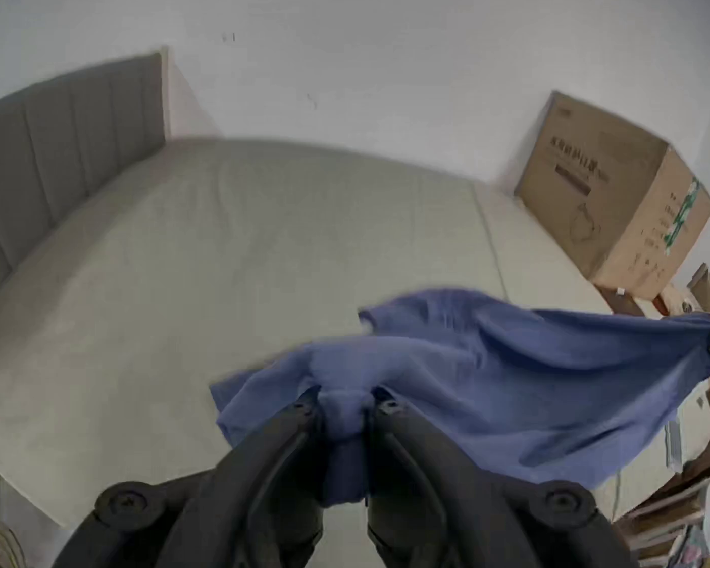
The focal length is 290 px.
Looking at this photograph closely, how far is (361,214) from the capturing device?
2.186ft

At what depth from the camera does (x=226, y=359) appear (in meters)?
0.341

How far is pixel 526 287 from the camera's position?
0.592 metres

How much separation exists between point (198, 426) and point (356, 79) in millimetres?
1078

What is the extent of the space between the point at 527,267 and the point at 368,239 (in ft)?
1.399

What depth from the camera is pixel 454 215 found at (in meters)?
0.773

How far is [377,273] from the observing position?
0.521 meters

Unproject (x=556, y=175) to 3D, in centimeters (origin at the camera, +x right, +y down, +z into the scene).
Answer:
(77.3, -40.4, 87.3)

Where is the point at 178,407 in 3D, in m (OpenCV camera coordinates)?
(-0.206, 0.149, 0.277)

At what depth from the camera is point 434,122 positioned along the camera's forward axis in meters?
0.958

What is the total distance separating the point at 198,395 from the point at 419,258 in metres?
0.468

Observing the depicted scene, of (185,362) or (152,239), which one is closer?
(185,362)

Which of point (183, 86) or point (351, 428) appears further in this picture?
point (183, 86)

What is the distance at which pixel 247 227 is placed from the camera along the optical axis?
21.54 inches

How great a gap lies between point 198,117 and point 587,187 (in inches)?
57.00

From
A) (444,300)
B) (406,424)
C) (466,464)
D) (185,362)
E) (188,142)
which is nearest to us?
(466,464)

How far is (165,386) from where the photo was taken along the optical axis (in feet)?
0.951

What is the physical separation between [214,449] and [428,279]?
447 millimetres

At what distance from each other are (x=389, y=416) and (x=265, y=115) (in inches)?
44.47

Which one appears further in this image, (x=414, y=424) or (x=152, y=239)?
(x=152, y=239)

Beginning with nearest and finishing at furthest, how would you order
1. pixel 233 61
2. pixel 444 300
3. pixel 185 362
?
pixel 185 362, pixel 444 300, pixel 233 61

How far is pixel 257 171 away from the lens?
0.755m

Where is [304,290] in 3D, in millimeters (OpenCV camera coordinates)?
(-81, 11, 456)
